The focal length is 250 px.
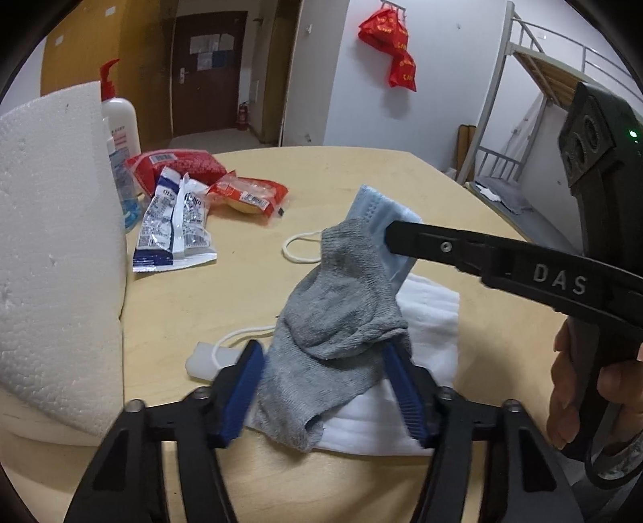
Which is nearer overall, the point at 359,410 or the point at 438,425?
the point at 438,425

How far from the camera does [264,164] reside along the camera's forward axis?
0.344 meters

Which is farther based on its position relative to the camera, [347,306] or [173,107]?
[173,107]

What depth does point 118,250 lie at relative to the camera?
0.147 metres

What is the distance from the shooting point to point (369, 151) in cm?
47.3

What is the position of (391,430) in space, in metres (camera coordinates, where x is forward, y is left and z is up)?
(0.108, -0.035, -0.077)

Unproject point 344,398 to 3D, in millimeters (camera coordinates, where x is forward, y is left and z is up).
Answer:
(112, -11, -58)

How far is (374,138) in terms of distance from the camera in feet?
5.087

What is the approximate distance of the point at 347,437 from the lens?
106 millimetres

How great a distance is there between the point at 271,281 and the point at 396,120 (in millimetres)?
1840

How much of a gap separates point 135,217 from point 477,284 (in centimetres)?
37.9

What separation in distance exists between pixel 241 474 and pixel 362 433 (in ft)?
0.222

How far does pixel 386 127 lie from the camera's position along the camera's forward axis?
1.507 m

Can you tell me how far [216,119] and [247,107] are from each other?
1.692 feet

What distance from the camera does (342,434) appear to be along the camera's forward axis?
0.350 ft

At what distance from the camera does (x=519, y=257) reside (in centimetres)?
6.4

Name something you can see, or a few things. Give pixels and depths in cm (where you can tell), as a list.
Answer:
- pump bottle (119, 117)
- white folded cloth (426, 346): 16.1 cm
- mask (378, 209): 13.0 cm
- white foam block (56, 250)
- wooden table (249, 306): 17.0 cm
- grey sock (334, 322): 11.5 cm

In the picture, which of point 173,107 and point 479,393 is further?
point 173,107
